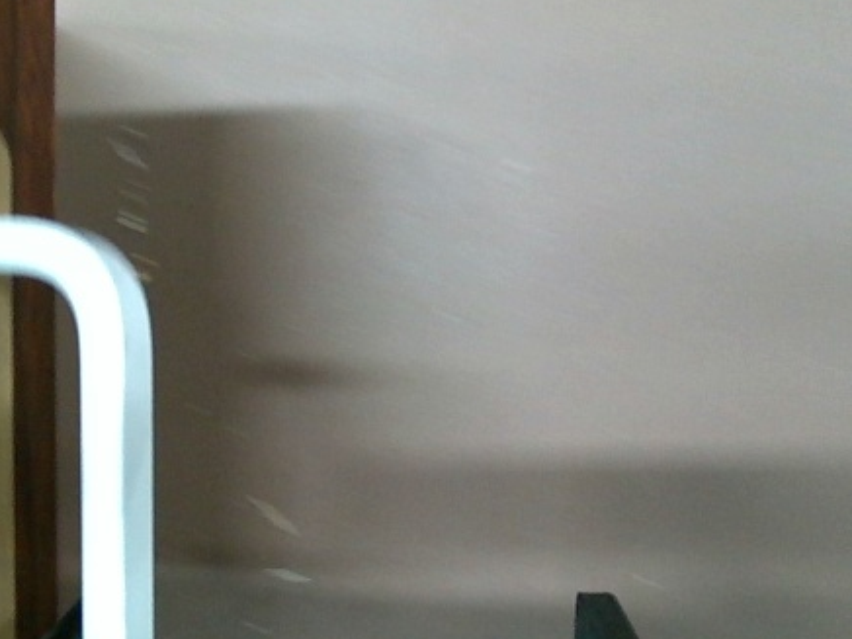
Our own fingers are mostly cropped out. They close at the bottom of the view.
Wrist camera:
planar TCP move to the handle near column 92, row 274: left by 1.7in, up by 2.9in
